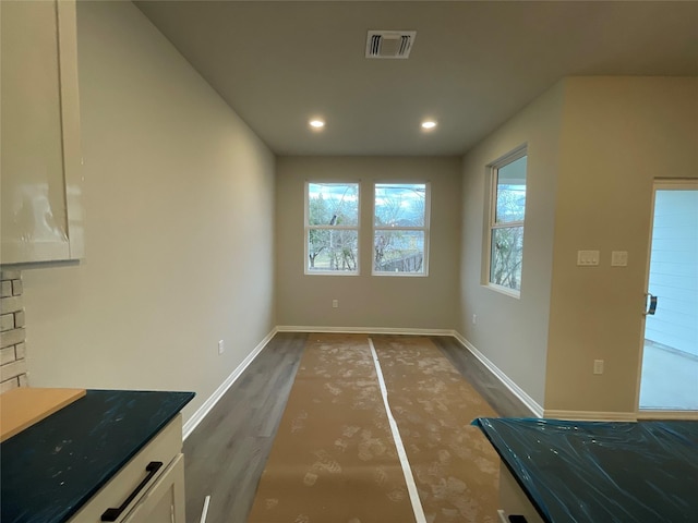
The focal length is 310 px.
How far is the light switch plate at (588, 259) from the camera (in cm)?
245.5
